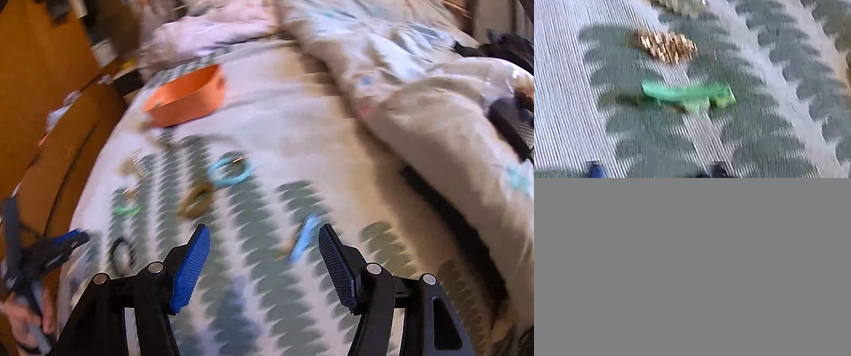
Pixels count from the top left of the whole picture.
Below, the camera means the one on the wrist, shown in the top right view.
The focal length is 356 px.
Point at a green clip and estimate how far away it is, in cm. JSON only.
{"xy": [689, 96], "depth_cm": 21.2}
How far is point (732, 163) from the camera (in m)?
0.20
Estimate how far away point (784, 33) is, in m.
0.26
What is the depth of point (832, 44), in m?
0.25
